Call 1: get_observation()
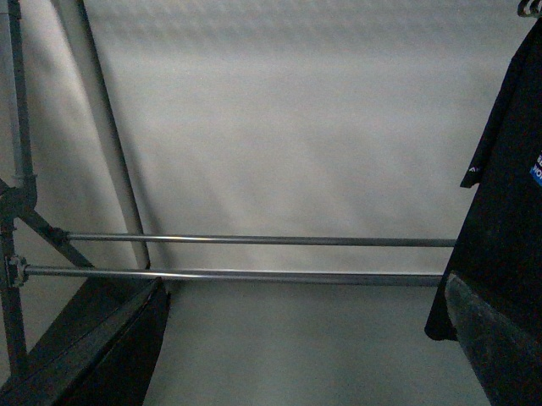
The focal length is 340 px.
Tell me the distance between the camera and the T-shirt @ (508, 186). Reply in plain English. Estimated at 628 mm.
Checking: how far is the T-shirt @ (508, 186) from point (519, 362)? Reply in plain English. Estimated: 683 mm.
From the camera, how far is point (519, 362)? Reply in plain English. 73 mm from the camera.
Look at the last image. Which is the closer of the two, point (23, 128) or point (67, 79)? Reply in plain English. The closer one is point (23, 128).
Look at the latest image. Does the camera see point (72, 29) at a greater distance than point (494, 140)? Yep
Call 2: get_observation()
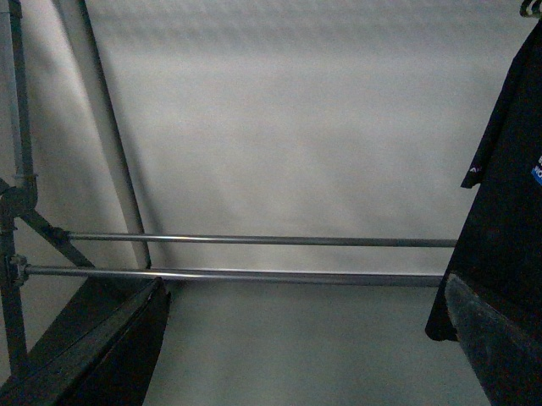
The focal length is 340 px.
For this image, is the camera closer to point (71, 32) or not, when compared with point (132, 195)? Yep
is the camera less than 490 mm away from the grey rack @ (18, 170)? Nope
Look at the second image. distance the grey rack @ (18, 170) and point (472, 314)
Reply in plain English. About 1163 mm, straight-line.
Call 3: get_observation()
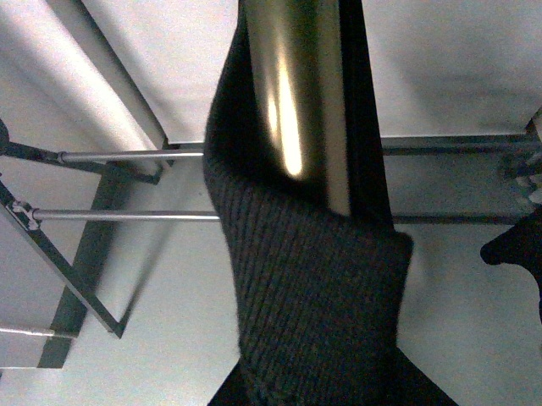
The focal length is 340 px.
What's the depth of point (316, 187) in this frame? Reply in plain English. Depth: 72 mm.
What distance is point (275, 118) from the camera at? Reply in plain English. Estimated at 73 mm.
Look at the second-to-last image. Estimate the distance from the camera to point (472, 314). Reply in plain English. Maybe 86 mm.
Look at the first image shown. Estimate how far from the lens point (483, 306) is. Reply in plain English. Looks like 82 mm.
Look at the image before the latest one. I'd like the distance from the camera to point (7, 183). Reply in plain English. 934 mm from the camera.
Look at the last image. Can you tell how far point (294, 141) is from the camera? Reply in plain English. Somewhere near 72 mm.
